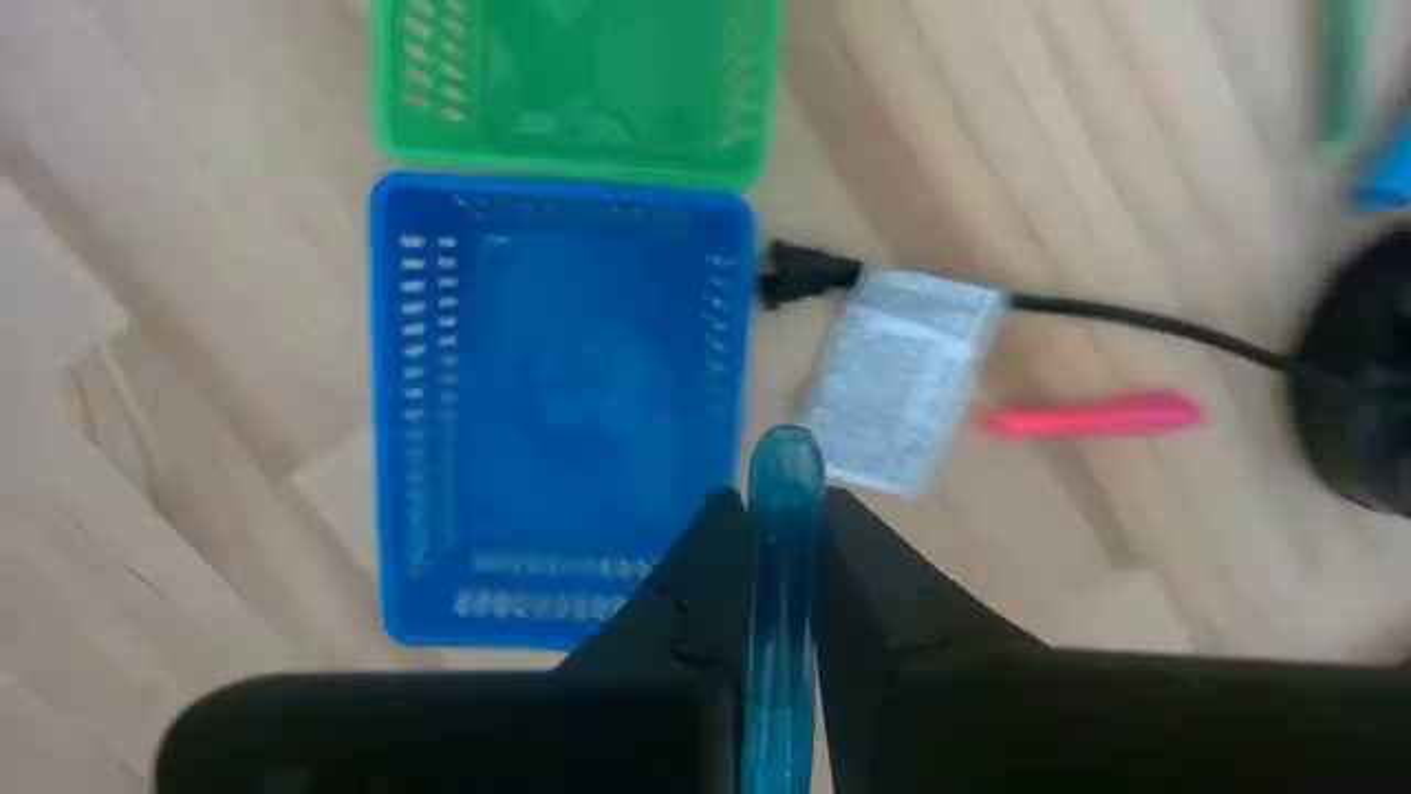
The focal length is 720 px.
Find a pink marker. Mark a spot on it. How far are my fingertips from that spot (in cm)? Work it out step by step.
Where the fingertips would meet: at (768, 523), depth ~ 10.9 cm
Pink marker: at (1090, 413), depth ~ 29.0 cm
Forward = object depth - fingertip depth = 29.0 - 10.9 = 18.1 cm
Right of the fingertips ~ 15.0 cm
Down from the fingertips ~ -1.4 cm
Distance = sqrt(forward**2 + right**2 + down**2) = sqrt(18.1**2 + 15.0**2 + (-1.4)**2) = 23.5 cm
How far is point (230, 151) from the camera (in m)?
0.257
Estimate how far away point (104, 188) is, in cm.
25.8
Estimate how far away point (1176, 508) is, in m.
0.305
